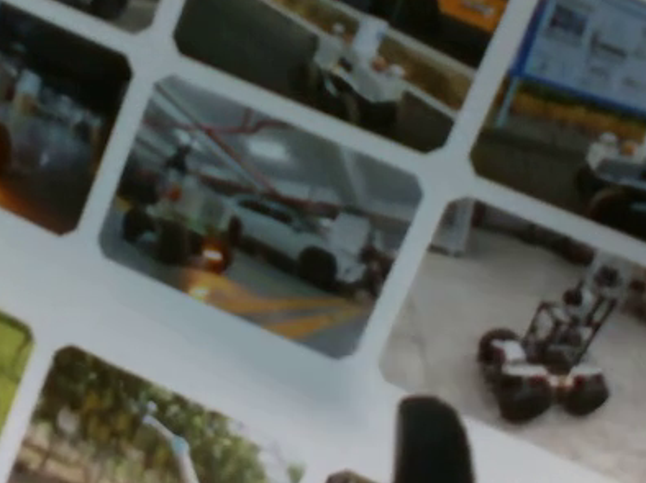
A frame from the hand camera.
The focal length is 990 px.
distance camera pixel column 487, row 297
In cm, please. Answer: 15.5 cm
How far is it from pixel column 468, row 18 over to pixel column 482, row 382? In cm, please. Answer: 5.6 cm
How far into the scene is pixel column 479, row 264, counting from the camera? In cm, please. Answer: 15.5 cm
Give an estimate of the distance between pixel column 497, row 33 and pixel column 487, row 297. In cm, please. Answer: 4.1 cm
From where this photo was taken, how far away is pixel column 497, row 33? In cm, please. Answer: 15.3 cm
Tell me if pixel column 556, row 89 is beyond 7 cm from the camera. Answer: Yep
